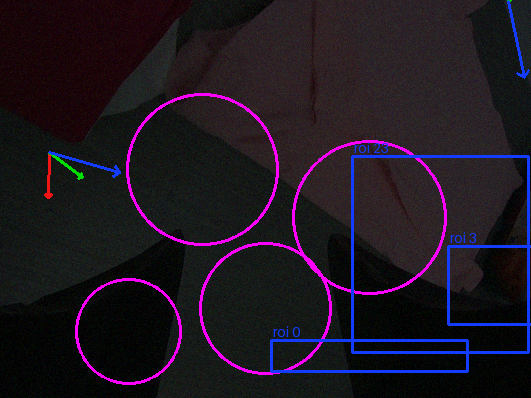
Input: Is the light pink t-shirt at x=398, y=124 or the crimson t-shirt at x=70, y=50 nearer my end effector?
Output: crimson t-shirt
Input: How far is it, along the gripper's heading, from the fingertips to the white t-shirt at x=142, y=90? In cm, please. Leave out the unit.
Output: 11.1
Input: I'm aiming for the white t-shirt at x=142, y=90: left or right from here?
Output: left
